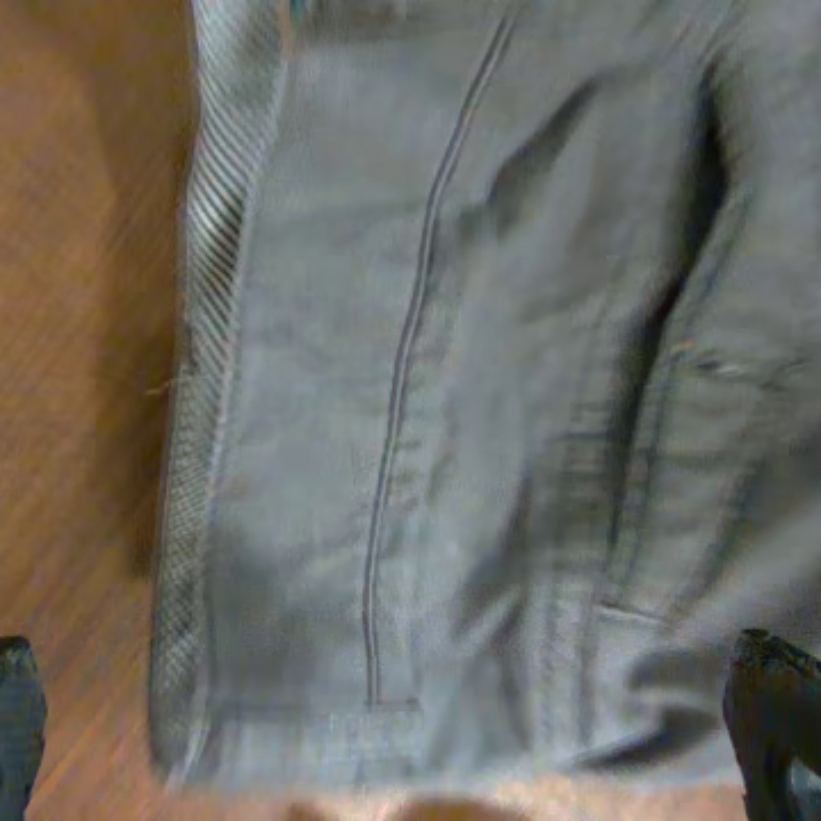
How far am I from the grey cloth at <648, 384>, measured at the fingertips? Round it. 4 inches
